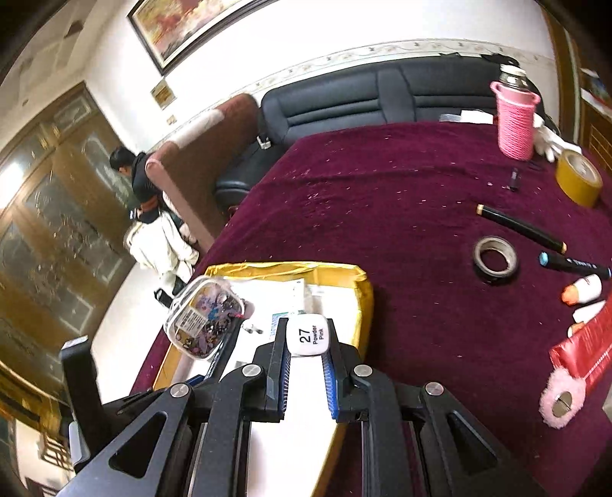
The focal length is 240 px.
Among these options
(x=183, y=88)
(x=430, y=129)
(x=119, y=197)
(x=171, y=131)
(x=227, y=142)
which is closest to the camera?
(x=430, y=129)

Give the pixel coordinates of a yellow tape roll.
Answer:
(577,177)

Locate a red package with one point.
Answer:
(589, 344)

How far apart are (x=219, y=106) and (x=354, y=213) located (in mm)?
1515

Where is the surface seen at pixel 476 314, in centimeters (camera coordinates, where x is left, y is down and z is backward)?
(-17.5, 5.1, -18.5)

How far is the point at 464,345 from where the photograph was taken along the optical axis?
0.174m

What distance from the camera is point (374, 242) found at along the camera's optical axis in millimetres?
293

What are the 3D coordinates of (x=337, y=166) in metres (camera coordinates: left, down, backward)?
(-0.071, -0.198, -0.447)

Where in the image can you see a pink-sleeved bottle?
[514,118]

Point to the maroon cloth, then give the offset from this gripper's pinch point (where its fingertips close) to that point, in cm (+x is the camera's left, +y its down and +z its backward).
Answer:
(402, 213), offset (-13.9, -10.7, -17.5)

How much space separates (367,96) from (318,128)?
0.368 meters

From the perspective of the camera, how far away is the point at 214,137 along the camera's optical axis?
123.2 centimetres

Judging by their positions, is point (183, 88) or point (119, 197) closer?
point (183, 88)

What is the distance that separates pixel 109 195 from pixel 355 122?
289.1cm

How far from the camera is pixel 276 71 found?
125.9cm

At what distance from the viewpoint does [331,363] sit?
85mm

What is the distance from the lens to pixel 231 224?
0.446 meters

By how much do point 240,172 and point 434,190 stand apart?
1.186m

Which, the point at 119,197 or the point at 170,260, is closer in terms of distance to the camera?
the point at 170,260

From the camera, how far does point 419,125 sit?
448mm

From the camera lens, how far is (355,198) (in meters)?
0.360
